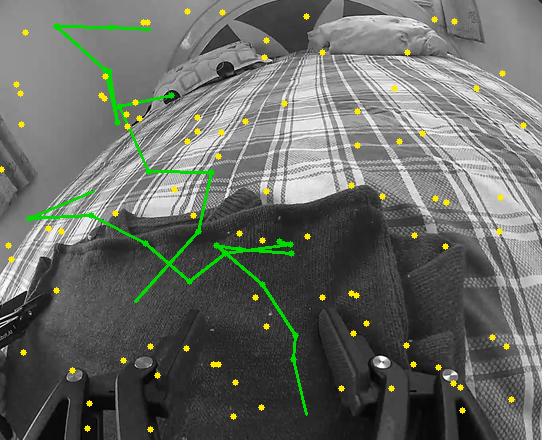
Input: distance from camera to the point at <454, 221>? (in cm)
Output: 13.4
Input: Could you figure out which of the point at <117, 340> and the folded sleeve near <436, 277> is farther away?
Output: point at <117, 340>
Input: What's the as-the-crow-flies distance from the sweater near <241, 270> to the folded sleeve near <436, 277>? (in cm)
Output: 10.8
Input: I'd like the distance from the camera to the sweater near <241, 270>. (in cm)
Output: 14.4
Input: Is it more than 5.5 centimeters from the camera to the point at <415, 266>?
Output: Yes
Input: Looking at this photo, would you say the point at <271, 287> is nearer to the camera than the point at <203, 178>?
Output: Yes
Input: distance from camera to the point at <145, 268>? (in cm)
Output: 16.6
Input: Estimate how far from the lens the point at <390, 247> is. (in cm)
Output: 12.3
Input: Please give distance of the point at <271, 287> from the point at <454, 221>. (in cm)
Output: 13.0
